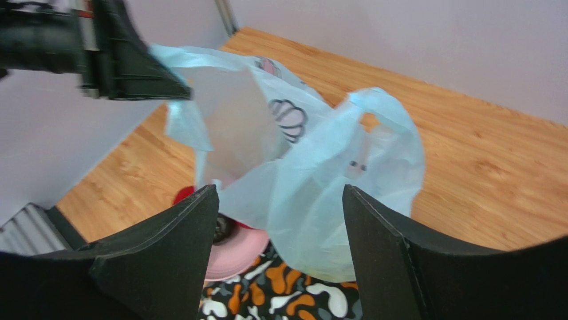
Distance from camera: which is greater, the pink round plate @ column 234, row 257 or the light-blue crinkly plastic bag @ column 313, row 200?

The pink round plate.

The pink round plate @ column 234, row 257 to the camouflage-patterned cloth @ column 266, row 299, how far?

Around 99 mm.

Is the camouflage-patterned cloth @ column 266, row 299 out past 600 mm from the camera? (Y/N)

N.

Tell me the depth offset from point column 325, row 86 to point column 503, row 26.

Around -222 mm.

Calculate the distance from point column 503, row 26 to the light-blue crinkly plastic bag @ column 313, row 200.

Around 453 mm.

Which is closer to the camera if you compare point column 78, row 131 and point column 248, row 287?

Point column 248, row 287.

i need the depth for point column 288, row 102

Around 331 mm.

